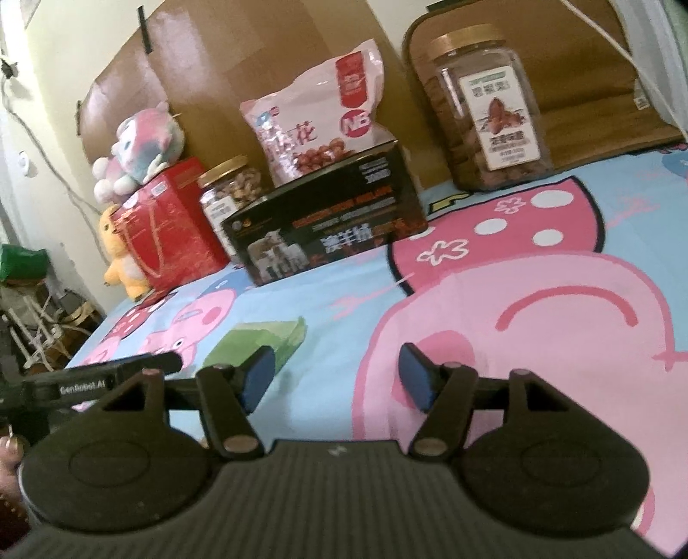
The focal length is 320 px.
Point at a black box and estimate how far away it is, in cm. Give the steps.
Position in the image: (352, 206)
Endpoints: (307, 175), (337, 259)
Apparent span = sqrt((337 - 307)^2 + (259 - 175)^2) = 89 px
Real span: about 8.7 cm
Distance from the camera = focal length * real span / apparent span = 320 * 8.7 / 89 = 31.3 cm
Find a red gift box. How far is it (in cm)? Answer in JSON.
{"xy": [163, 225], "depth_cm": 48.2}
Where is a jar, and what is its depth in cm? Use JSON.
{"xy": [483, 80], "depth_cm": 23.8}
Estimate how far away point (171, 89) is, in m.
0.479
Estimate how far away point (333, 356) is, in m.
0.191
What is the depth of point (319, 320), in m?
0.234
